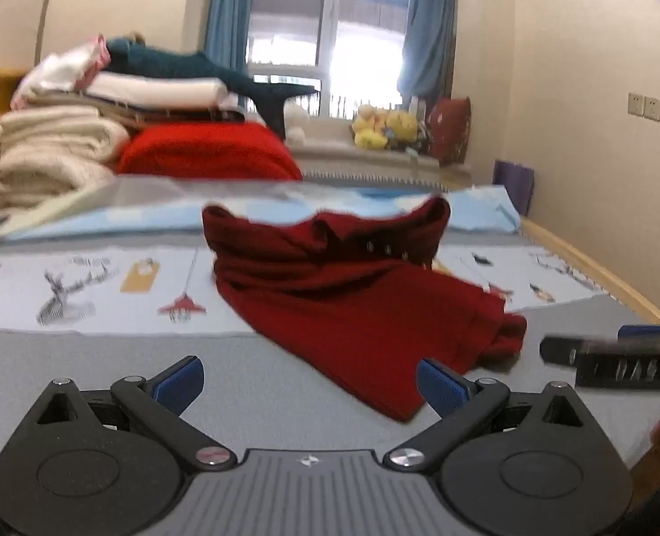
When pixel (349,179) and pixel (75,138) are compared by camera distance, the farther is pixel (349,179).
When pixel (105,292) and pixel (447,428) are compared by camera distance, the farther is pixel (105,292).
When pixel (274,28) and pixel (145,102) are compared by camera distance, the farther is pixel (274,28).
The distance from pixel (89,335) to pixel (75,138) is 73.5 cm.
